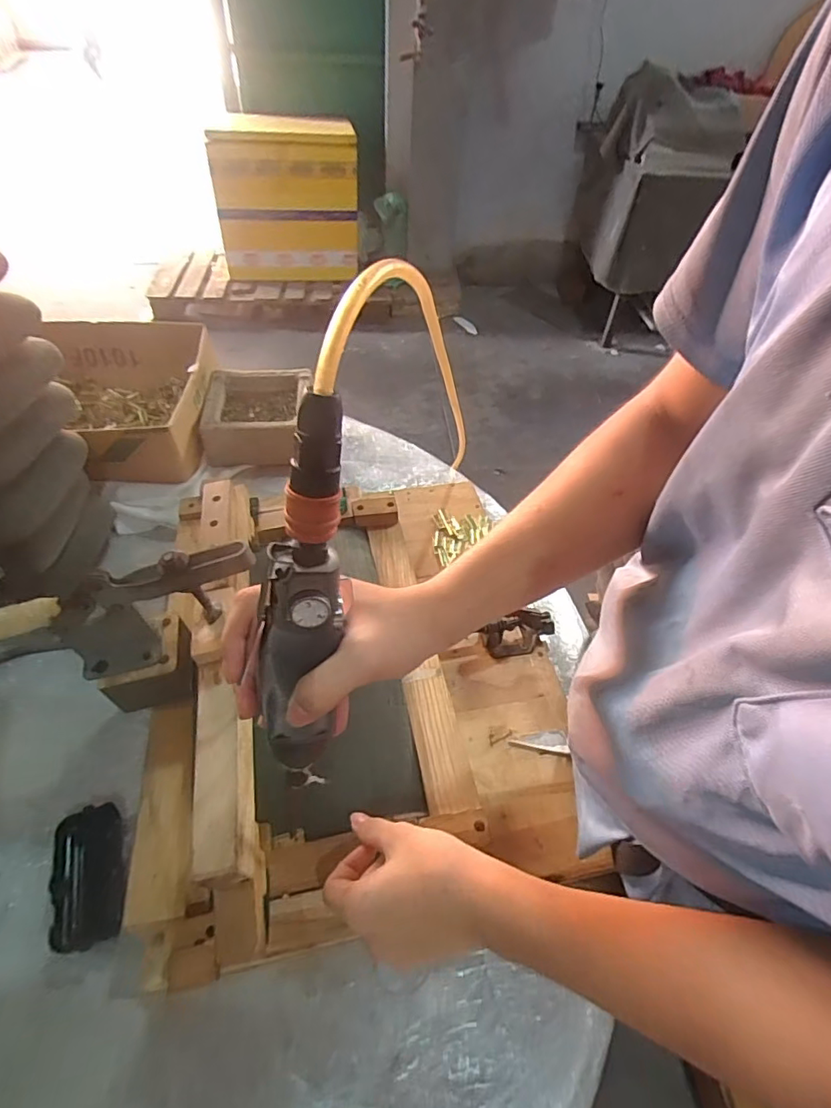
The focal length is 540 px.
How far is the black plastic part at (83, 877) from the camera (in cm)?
46.3
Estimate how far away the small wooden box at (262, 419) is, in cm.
88.1
